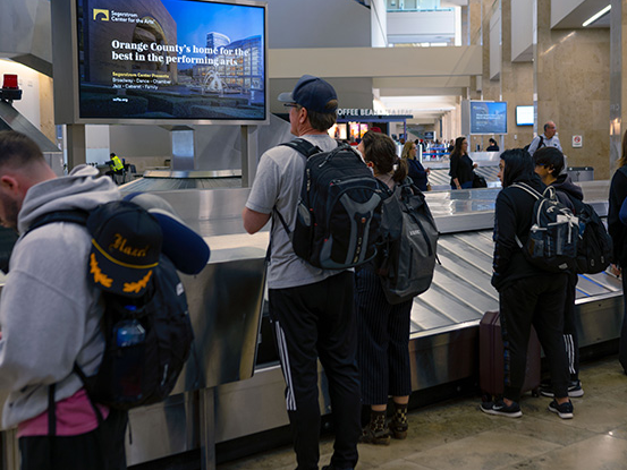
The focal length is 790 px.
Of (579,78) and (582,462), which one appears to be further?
(579,78)

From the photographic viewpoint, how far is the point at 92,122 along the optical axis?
8559 mm

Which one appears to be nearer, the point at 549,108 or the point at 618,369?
the point at 618,369

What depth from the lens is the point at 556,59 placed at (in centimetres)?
1850

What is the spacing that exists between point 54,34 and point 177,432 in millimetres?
5782

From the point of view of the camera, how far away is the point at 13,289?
1.85m

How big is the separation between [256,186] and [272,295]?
0.48 meters

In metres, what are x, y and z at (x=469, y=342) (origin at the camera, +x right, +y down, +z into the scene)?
(1.00, 0.69, 5.02)

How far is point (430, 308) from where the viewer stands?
5.29 meters

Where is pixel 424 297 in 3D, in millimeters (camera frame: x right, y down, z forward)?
(772, 432, 5477)

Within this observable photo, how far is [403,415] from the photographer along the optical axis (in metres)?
4.34

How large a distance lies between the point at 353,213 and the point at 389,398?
1651 mm

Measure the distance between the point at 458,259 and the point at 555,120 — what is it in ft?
43.5

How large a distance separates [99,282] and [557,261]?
10.3 feet

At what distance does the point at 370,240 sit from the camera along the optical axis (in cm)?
336

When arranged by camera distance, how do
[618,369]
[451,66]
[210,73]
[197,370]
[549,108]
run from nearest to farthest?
[197,370], [618,369], [210,73], [549,108], [451,66]

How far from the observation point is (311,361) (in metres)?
3.43

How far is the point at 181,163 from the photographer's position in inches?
438

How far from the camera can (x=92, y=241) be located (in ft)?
6.15

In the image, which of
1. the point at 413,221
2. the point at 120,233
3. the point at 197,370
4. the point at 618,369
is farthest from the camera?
the point at 618,369

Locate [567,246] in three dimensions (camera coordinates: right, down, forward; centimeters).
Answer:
(143, 6, 438)

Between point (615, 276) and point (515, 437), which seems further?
point (615, 276)

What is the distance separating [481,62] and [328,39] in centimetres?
641
